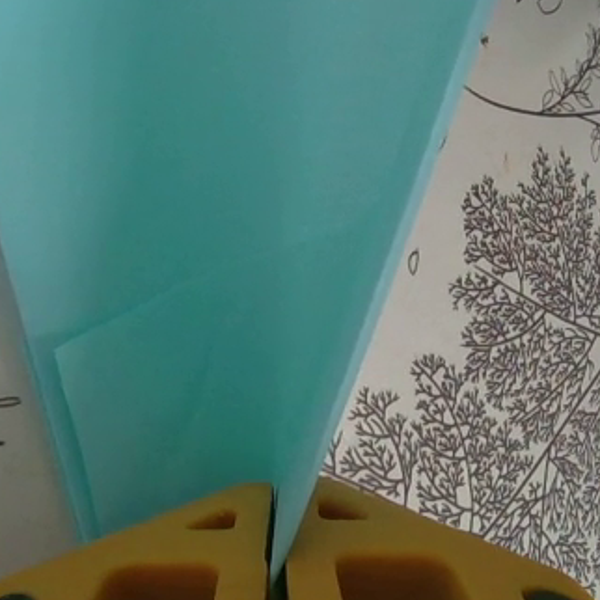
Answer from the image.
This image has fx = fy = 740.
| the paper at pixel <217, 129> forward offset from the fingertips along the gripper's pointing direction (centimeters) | 1.9 |
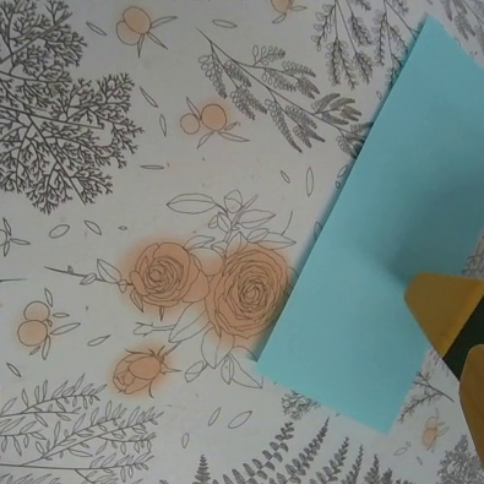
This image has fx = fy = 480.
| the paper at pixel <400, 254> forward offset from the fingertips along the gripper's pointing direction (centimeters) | 14.4 |
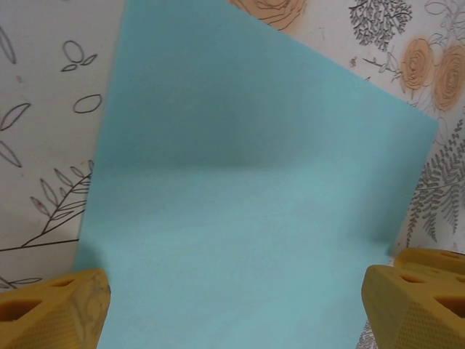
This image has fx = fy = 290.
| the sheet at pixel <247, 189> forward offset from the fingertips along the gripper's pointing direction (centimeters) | 3.6 |
